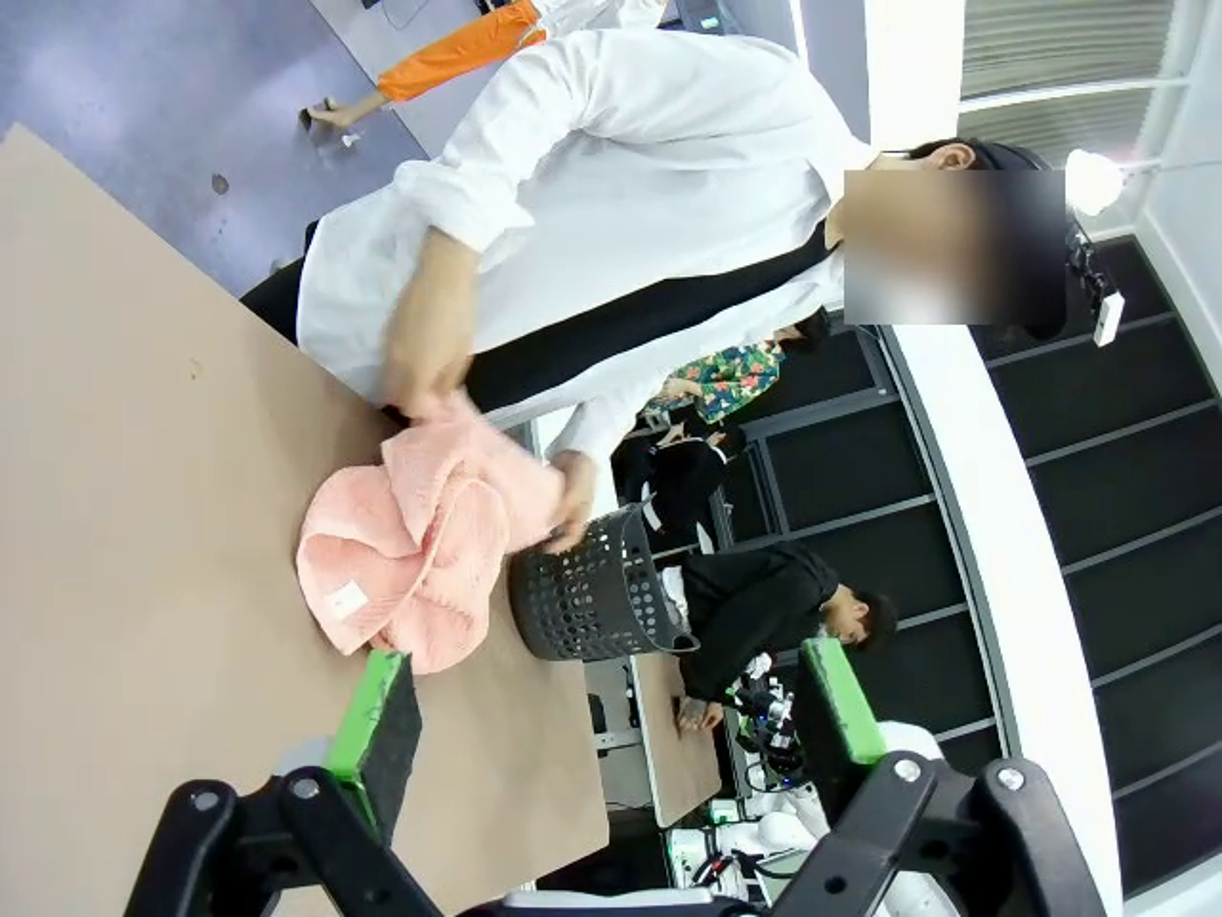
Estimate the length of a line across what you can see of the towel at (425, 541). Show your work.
True size ≈ 21.1 cm
Edges: (340, 472), (489, 594)
Size in the image = √((489 - 340)² + (594 - 472)²) = 193 px
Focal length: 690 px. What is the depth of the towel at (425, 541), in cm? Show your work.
Distance from the camera = focal length × true size / size in the image = 690 × 21.1 / 193 = 75.4 cm
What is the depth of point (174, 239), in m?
1.577
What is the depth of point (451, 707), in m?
0.786
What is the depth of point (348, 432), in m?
0.738
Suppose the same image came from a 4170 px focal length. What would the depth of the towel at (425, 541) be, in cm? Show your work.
Distance from the camera = focal length × true size / size in the image = 4170 × 21.1 / 193 = 455.9 cm
